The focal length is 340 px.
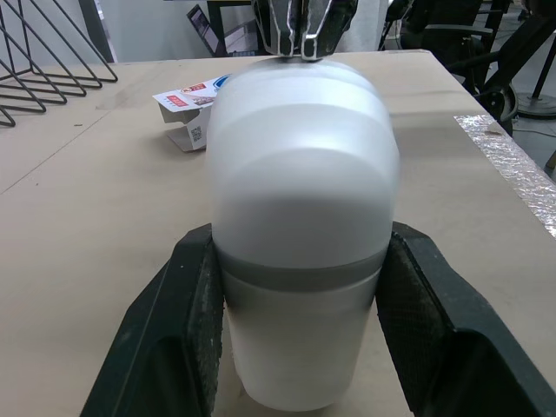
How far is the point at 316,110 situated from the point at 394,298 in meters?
0.043

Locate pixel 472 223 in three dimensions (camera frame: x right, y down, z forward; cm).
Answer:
(11.0, 0.9, 19.4)

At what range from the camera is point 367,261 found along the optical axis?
70mm

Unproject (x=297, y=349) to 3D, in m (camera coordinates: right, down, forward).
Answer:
(0.004, 0.034, 0.082)

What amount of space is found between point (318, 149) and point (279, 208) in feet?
0.041

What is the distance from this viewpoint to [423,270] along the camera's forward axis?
0.066 meters

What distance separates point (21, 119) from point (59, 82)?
0.383 feet

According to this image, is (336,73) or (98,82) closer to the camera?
(336,73)

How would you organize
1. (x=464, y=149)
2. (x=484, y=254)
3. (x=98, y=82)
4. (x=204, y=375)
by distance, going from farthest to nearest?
(x=98, y=82)
(x=464, y=149)
(x=484, y=254)
(x=204, y=375)

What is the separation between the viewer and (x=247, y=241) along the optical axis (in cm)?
6.7

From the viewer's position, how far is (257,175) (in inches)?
2.44

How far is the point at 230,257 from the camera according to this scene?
0.234ft

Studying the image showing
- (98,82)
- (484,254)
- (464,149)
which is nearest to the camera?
(484,254)

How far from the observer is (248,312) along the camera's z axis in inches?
3.10

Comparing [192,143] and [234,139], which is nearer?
[234,139]

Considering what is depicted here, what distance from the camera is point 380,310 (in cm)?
8.3

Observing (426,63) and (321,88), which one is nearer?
(321,88)

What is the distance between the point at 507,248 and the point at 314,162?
6.48 inches

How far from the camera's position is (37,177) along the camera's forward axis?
0.266 metres

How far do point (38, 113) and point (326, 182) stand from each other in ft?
1.414

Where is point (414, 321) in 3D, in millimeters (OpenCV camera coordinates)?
(26, 22, 64)

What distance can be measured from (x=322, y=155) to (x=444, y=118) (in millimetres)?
299

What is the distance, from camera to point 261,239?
65mm
